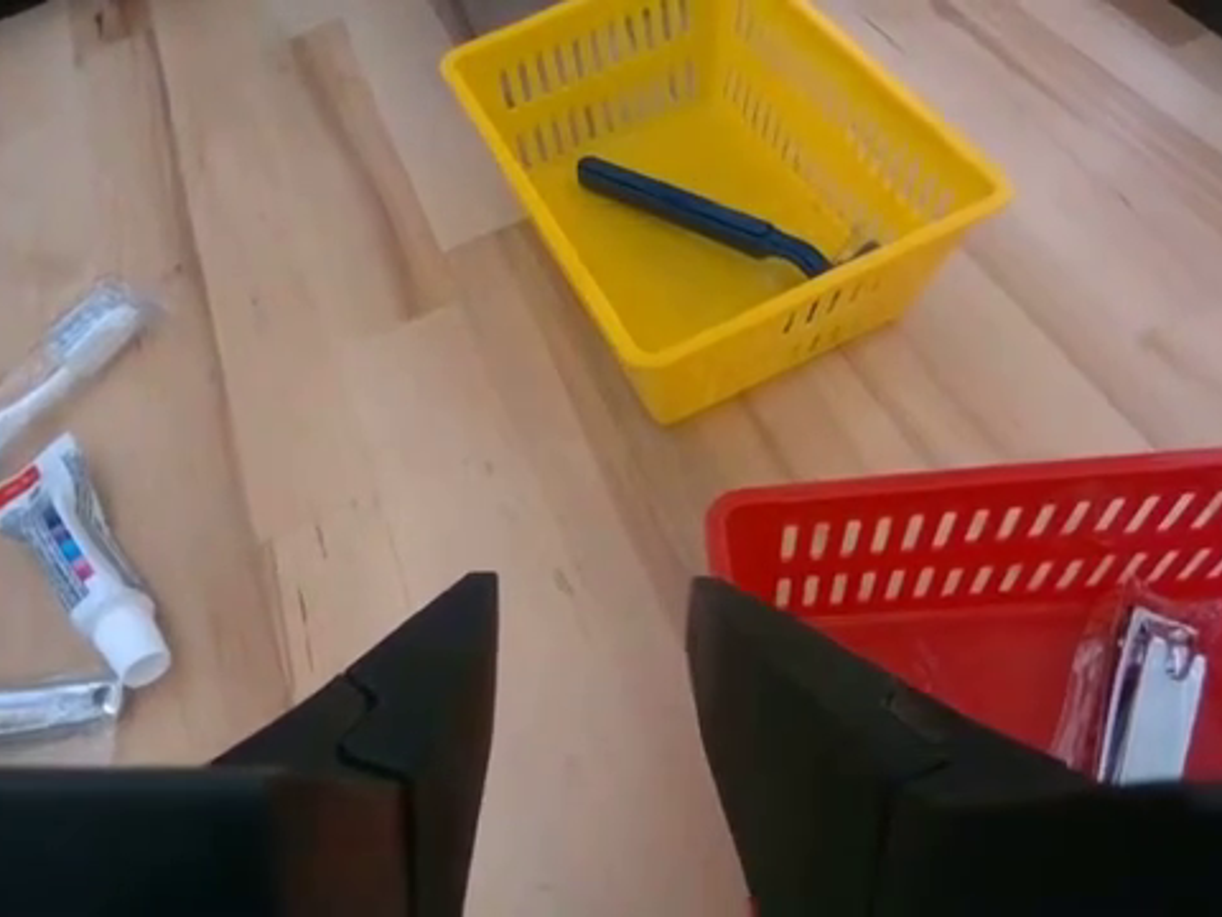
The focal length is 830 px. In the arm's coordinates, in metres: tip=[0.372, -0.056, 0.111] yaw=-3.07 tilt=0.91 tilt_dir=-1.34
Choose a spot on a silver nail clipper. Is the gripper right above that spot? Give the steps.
Silver nail clipper: pixel (1157, 689)
Spot straight below the gripper: (664, 773)
Offset right in the picture ≈ 0.115 m
Offset up in the picture ≈ 0.013 m
Picture right, in the arm's axes = (cos(yaw), sin(yaw)) = (cos(-3.07), sin(-3.07)) = (-0.997, -0.072)
Picture up, in the arm's axes = (-sin(yaw), cos(yaw)) = (0.072, -0.997)
Move = offset right · picture right + offset up · picture up = 0.115 · (-0.997, -0.072) + 0.013 · (0.072, -0.997) = (-0.114, -0.021) m
New position = tip + move = (0.372, -0.056) + (-0.114, -0.021) = (0.258, -0.077) m
Distance to move = √((-0.114)² + (-0.021)²) = 0.116 m
Lined up (within 0.02 m)? 0.116 ≥ 0.02, so no
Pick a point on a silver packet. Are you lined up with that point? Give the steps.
Silver packet: pixel (42, 711)
Spot straight below the gripper: (664, 773)
Offset right in the picture ≈ -0.182 m
Offset up in the picture ≈ 0.020 m
Picture right, in the arm's axes = (cos(yaw), sin(yaw)) = (cos(-3.07), sin(-3.07)) = (-0.997, -0.072)
Picture up, in the arm's axes = (-sin(yaw), cos(yaw)) = (0.072, -0.997)
Move = offset right · picture right + offset up · picture up = -0.182 · (-0.997, -0.072) + 0.020 · (0.072, -0.997) = (0.183, -0.007) m
New position = tip + move = (0.372, -0.056) + (0.183, -0.007) = (0.555, -0.063) m
Distance to move = √(0.183² + (-0.007)²) = 0.183 m
Lined up (within 0.02 m)? 0.183 ≥ 0.02, so no
